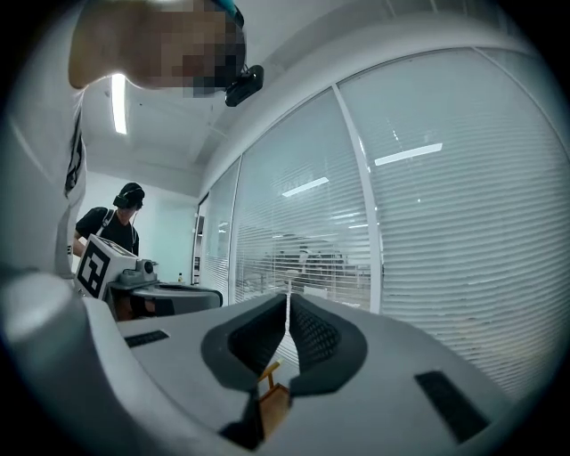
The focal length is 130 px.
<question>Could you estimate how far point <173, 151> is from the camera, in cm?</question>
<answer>Somewhere near 228.0cm.</answer>
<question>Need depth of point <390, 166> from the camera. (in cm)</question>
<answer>Close to 39.0cm.</answer>
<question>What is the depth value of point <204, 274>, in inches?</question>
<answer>Its depth is about 61.7in.</answer>
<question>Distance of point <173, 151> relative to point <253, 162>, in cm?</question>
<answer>281.6cm</answer>
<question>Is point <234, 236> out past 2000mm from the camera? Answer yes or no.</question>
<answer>No</answer>
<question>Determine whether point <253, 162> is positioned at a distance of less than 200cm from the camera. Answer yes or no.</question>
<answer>Yes</answer>
